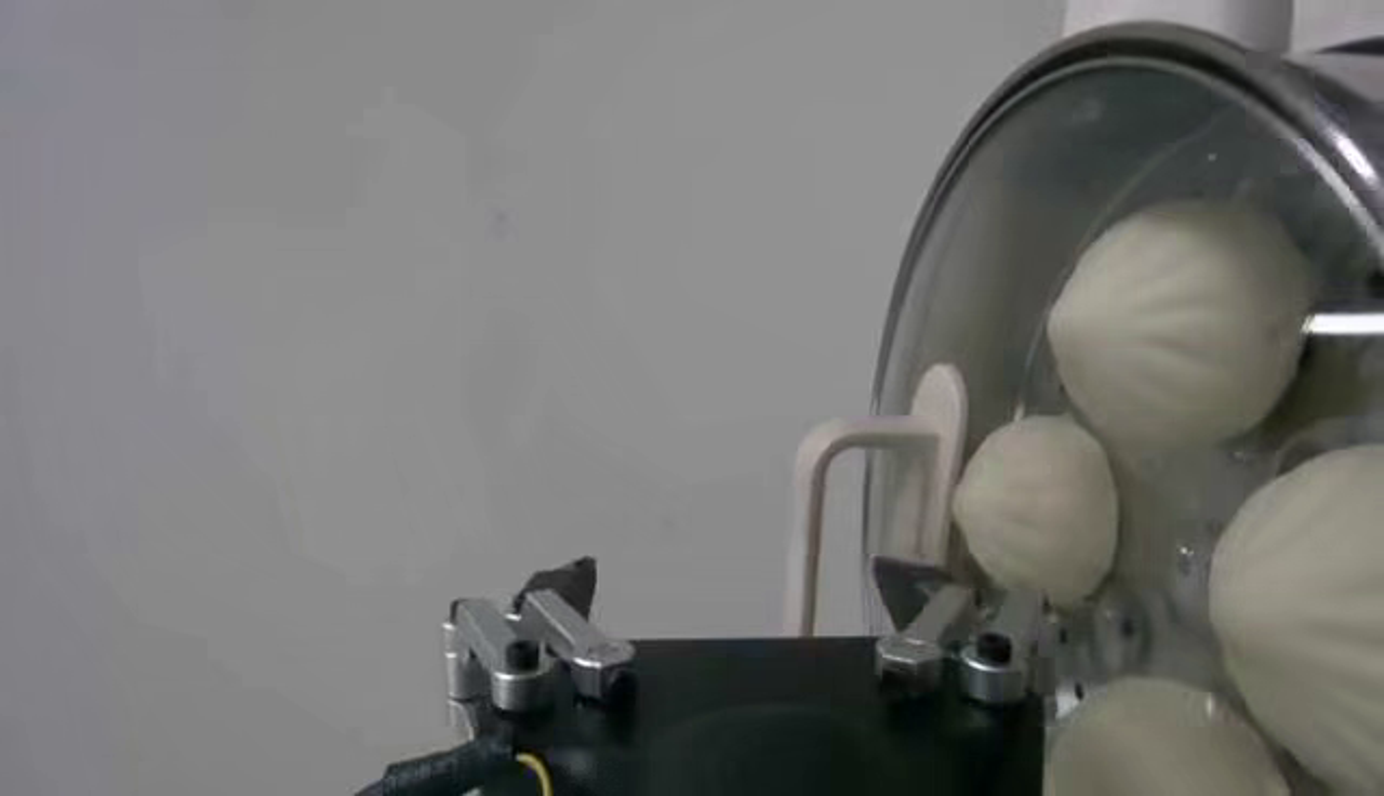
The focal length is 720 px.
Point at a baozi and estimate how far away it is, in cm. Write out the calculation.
Position in the image: (1183, 301)
Endpoints: (1178, 204), (1178, 446)
Size in the image = 446 − 204 = 242 px
Real size ≈ 7.3 cm
Depth = focal length × real size / size in the image = 720 × 7.3 / 242 = 21.7 cm
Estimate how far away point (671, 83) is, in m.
0.52
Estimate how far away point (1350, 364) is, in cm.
18.3
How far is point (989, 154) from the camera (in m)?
0.26
